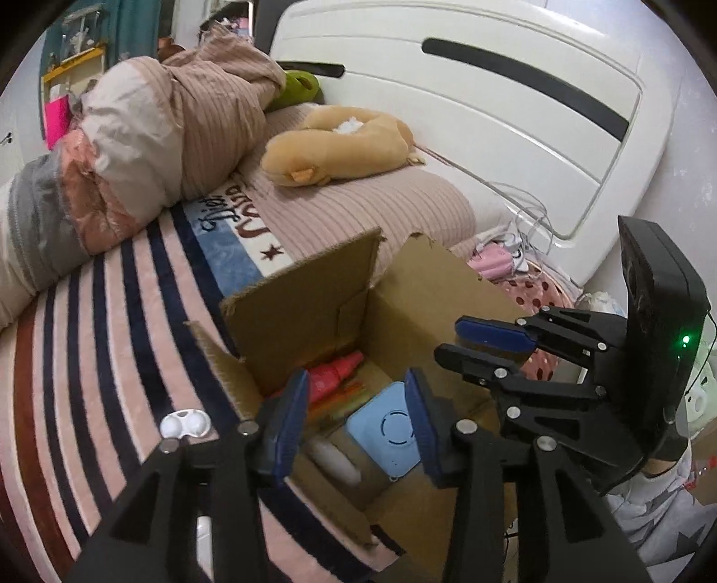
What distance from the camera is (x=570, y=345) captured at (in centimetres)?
13.8

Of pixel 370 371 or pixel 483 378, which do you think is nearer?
pixel 483 378

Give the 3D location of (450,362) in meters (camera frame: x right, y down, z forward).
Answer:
(0.059, 0.045, 0.166)

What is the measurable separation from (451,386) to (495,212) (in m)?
0.376

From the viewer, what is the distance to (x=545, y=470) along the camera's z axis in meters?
0.052

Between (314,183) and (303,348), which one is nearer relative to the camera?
(303,348)

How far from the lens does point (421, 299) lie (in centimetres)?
23.2

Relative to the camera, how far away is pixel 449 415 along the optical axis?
0.282ft

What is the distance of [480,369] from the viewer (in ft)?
0.479

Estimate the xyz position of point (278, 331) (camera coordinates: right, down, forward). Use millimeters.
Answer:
(-60, 29, 199)

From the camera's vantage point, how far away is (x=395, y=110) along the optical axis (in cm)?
63.9

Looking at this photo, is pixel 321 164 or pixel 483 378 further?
pixel 321 164

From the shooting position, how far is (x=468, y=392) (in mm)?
216

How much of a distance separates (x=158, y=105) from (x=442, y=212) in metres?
0.507

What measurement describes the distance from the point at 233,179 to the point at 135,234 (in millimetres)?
266

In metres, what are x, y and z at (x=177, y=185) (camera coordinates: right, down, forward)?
(-0.357, -0.214, 0.435)

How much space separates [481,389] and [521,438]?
4.16 inches

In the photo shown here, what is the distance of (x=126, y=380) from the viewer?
245 millimetres

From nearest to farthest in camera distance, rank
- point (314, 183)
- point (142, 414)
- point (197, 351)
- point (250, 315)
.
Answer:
point (250, 315) → point (142, 414) → point (197, 351) → point (314, 183)

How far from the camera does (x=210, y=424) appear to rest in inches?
9.51

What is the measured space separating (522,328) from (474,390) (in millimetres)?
78

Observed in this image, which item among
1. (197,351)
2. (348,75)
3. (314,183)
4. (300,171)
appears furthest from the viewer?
(348,75)

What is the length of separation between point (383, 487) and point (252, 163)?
633 millimetres
